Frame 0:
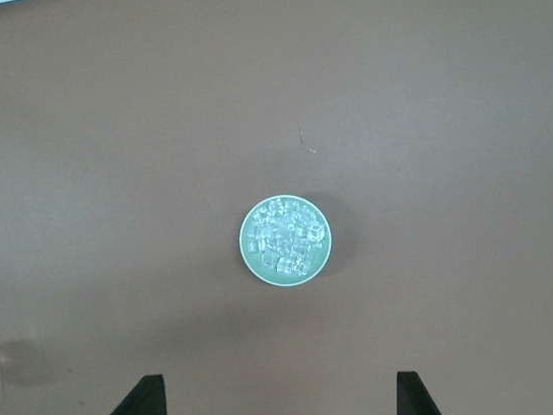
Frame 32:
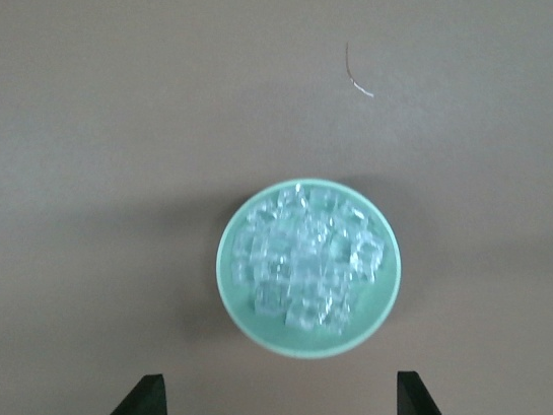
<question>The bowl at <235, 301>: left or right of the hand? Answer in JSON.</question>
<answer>{"answer": "left"}</answer>
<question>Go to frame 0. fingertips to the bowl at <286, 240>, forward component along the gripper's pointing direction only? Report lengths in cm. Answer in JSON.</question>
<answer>{"answer_cm": 43.6}</answer>
